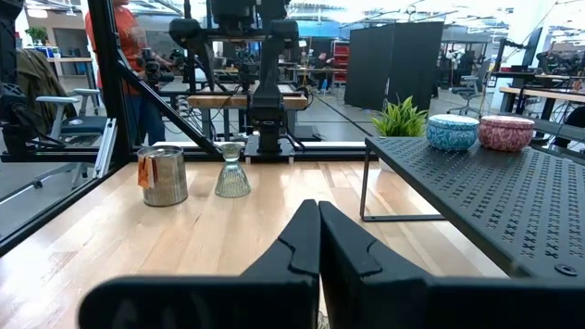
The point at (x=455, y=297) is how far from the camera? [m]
0.034 metres
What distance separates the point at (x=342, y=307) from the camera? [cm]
7.3 centimetres
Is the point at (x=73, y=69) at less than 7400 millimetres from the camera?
Yes
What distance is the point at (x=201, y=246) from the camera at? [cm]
41.8 centimetres
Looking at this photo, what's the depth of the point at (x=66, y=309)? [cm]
30.7 centimetres
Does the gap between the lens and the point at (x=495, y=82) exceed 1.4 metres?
Yes
